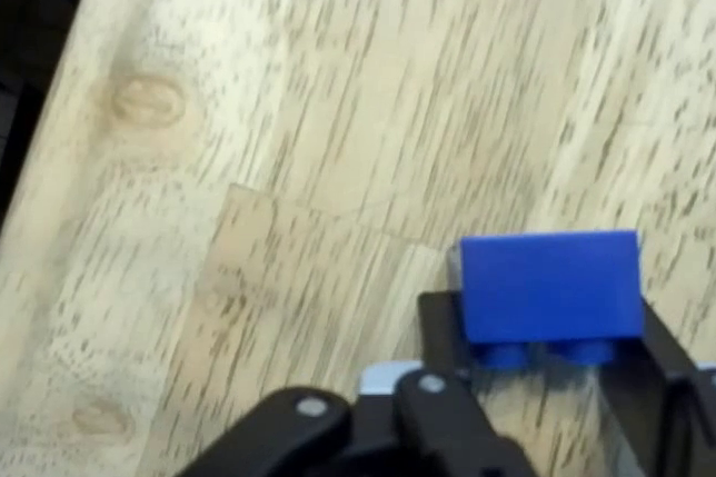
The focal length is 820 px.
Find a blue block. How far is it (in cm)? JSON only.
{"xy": [552, 290], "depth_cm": 14.9}
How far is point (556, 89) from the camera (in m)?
0.18
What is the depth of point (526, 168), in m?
0.18
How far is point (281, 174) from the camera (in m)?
0.17
